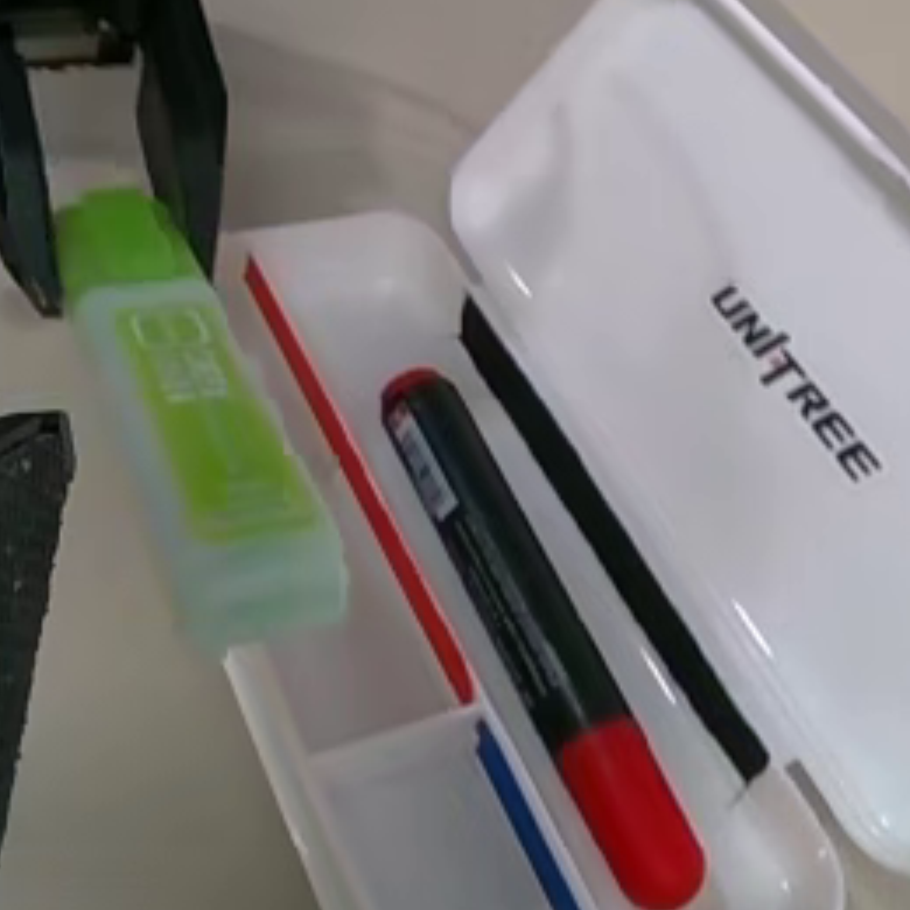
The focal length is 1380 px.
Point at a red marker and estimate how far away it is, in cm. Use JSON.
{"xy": [540, 638], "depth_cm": 27.9}
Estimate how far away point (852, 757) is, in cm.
26.0
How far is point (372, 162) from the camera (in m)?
0.399
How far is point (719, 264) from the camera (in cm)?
30.1
